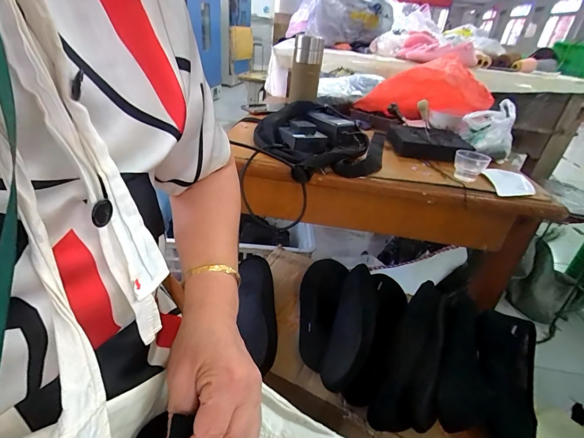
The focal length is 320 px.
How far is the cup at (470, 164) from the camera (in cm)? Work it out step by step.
Edges: (454, 160), (491, 160)
Physical span ~ 6.7 cm
Span in the image = 491 - 454 = 37 px
Depth = focal length * physical span / span in the image = 320 * 6.7 / 37 = 57.9 cm
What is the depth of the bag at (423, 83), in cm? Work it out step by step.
Edges: (354, 108), (474, 76)
Physical span ~ 31.9 cm
Span in the image = sqrt((474 - 354)**2 + (108 - 76)**2) = 124 px
Depth = focal length * physical span / span in the image = 320 * 31.9 / 124 = 82.3 cm
